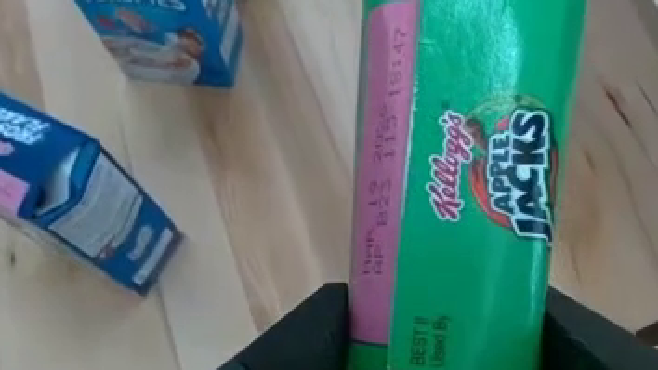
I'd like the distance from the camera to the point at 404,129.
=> around 94 millimetres
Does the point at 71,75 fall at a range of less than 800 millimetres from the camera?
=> yep
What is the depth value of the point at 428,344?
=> around 89 millimetres
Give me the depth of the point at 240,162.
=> around 374 millimetres
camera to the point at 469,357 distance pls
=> around 88 millimetres
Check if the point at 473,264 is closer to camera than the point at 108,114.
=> yep
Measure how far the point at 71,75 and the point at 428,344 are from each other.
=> around 381 millimetres
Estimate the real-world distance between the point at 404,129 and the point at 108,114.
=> around 338 millimetres
